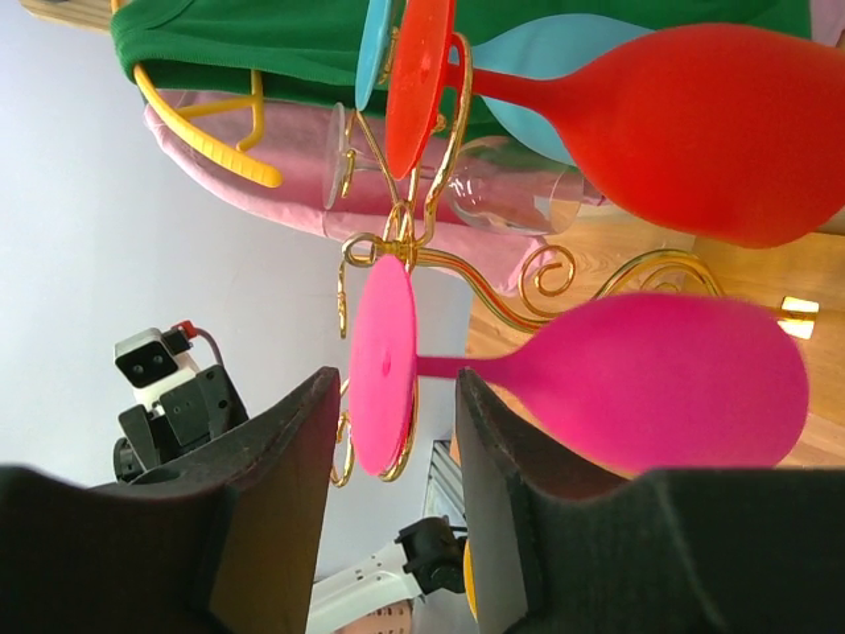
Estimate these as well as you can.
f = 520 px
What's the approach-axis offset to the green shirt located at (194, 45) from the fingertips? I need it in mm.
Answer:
240 mm or so.
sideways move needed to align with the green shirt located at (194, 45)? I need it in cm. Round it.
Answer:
13 cm left, roughly.
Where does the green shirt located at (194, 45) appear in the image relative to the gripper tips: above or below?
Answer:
In the image, the green shirt located at (194, 45) is above the gripper tips.
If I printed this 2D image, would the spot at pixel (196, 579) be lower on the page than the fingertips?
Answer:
Yes.
